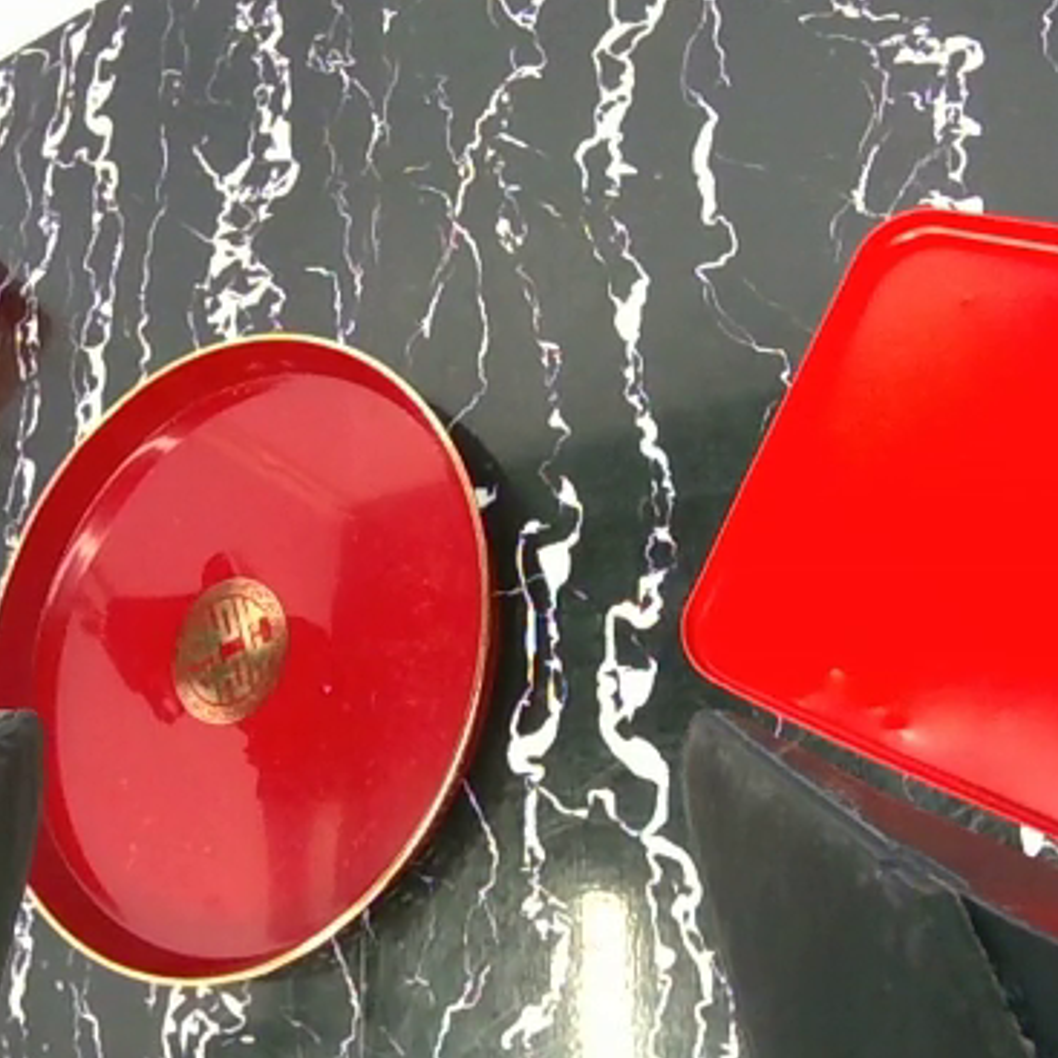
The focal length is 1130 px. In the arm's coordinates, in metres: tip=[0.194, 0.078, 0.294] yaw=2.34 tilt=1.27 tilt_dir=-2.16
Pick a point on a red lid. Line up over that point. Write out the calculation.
Red lid: pixel (998, 563)
Where the gripper would land: (843, 878)
Gap right in the image ≈ 0.063 m
Gap up in the image ≈ 0.096 m
Image right, in the arm's axes = (cos(yaw), sin(yaw)) = (cos(2.34), sin(2.34)) = (-0.696, 0.718)
Image up, in the arm's axes = (-sin(yaw), cos(yaw)) = (-0.718, -0.696)
Move = gap right × image right + gap up × image up = 0.063 × (-0.696, 0.718) + 0.096 × (-0.718, -0.696) = (-0.113, -0.022) m
Goal = tip + move = (0.194, 0.078) + (-0.113, -0.022) = (0.081, 0.056) m
Length of the move = √((-0.113)² + (-0.022)²) = 0.115 m
Lined up to begin with (within 0.02 m)? 0.115 ≥ 0.02, so no
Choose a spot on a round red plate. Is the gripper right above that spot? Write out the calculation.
Round red plate: pixel (240, 629)
Where the gripper would land: (843, 878)
Gap right in the image ≈ -0.253 m
Gap up in the image ≈ 0.128 m
Image right, in the arm's axes = (cos(yaw), sin(yaw)) = (cos(2.34), sin(2.34)) = (-0.696, 0.718)
Image up, in the arm's axes = (-sin(yaw), cos(yaw)) = (-0.718, -0.696)
Move = gap right × image right + gap up × image up = -0.253 × (-0.696, 0.718) + 0.128 × (-0.718, -0.696) = (0.084, -0.271) m
Goal = tip + move = (0.194, 0.078) + (0.084, -0.271) = (0.278, -0.193) m
Length of the move = √(0.084² + (-0.271)²) = 0.284 m
Lined up (within 0.02 m)? 0.284 ≥ 0.02, so no
